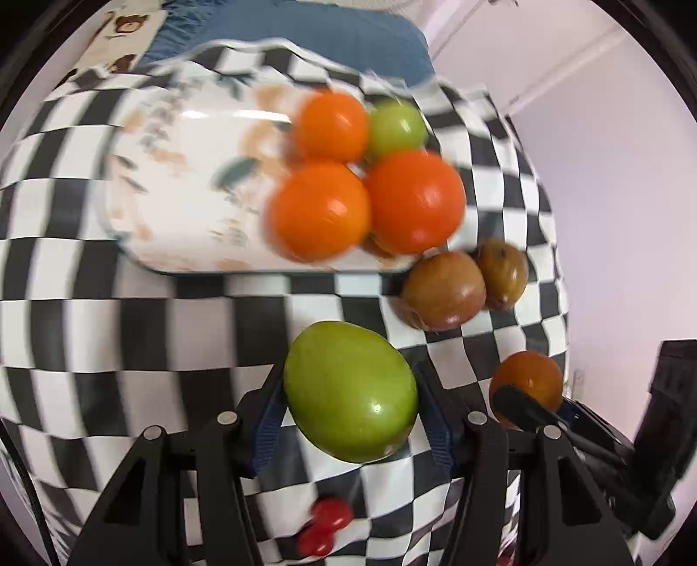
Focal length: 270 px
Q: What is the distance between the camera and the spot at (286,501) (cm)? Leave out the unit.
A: 13.3
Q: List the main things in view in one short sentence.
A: There are orange, green and brownish round fruits, small shiny red objects, a white patterned plate, a checkered cloth and black gripper fingers.
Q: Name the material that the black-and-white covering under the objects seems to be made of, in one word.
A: Fabric
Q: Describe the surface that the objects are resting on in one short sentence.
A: The objects are on a surface covered with a black-and-white checkered cloth.
